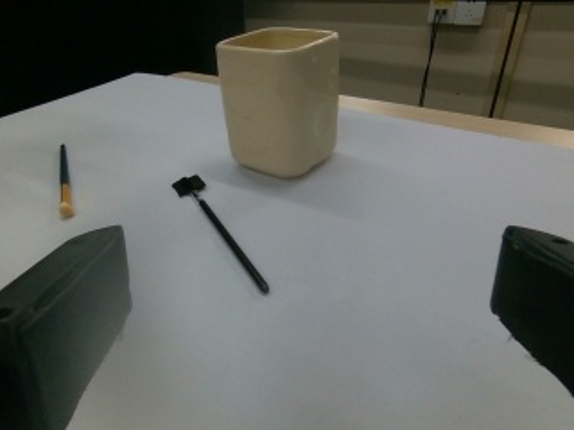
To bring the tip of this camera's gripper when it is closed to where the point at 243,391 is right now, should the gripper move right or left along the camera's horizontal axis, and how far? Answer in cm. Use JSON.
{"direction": "left", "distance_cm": 2.6}

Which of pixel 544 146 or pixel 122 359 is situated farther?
pixel 544 146

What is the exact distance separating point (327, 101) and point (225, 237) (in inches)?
5.72

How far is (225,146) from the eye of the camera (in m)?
0.410

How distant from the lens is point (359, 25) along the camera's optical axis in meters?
1.468

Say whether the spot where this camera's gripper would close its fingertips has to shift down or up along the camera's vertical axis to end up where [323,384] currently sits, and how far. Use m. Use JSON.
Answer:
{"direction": "down", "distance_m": 0.074}

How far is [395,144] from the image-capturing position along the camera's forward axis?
0.394 m

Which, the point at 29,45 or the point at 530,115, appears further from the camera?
the point at 530,115

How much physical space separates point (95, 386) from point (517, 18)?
1.509 m

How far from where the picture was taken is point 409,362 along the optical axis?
193 mm

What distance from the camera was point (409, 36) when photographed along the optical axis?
55.17 inches

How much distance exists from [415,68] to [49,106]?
4.163ft

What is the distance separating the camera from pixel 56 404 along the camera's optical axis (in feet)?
0.211

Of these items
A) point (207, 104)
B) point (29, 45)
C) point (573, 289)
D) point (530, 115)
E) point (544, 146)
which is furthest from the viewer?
point (530, 115)

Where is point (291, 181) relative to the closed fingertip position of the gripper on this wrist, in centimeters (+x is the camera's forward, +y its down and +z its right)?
(23.0, -3.5, -0.2)

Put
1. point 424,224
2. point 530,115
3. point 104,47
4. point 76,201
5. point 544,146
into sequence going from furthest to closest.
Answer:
point 530,115, point 104,47, point 544,146, point 76,201, point 424,224

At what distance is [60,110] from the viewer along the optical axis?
0.540 m

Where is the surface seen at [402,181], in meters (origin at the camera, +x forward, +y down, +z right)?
(0.333, -0.028, 0.098)

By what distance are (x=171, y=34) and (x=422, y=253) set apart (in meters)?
1.190

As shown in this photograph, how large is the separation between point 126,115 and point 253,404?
44.0 cm

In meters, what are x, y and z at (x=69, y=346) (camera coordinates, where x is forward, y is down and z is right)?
(0.067, 0.023, -0.038)

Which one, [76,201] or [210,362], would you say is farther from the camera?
[76,201]

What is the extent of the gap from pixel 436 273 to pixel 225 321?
0.131 metres

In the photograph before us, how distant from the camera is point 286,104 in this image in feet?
0.980

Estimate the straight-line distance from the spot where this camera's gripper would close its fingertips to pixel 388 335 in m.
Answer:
0.120

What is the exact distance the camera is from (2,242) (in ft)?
0.947

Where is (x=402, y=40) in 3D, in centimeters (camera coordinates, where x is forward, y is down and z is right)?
(141.6, -63.4, 41.8)
